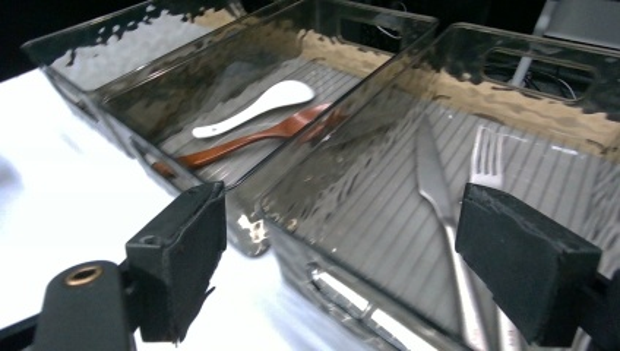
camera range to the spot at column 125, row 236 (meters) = 0.248
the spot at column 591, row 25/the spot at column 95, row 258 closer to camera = spot at column 95, row 258
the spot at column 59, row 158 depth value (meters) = 0.322
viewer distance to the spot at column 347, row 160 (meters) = 0.247
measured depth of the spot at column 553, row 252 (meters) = 0.063
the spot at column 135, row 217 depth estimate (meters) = 0.261
